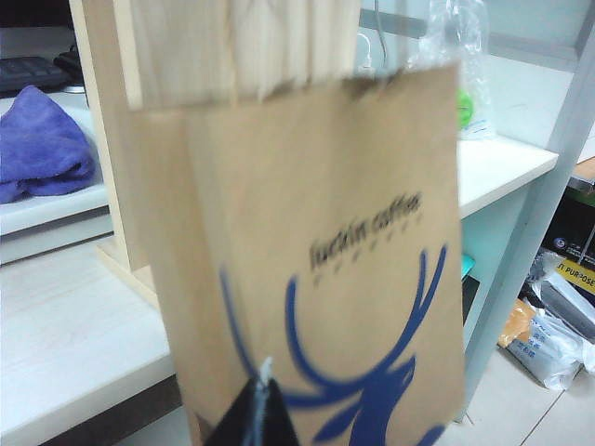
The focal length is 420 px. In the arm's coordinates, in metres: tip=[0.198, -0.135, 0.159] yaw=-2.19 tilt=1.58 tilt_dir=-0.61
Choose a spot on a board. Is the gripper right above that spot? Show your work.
Board: at (233, 47)
Going straight down, the gripper lands: below the image
Gap right in the image ≈ -0.042 m
Gap up in the image ≈ 0.217 m
Image right, in the arm's axes = (cos(yaw), sin(yaw)) = (cos(-2.19), sin(-2.19)) = (-0.580, -0.814)
Image up, in the arm's axes = (-sin(yaw), cos(yaw)) = (0.814, -0.580)
Move = gap right × image right + gap up × image up = -0.042 × (-0.580, -0.814) + 0.217 × (0.814, -0.580) = (0.201, -0.092) m
Goal = tip + move = (0.198, -0.135) + (0.201, -0.092) = (0.399, -0.227) m
Distance to move = √(0.201² + (-0.092)²) = 0.221 m
Lined up (within 0.02 m)? 0.221 ≥ 0.02, so no
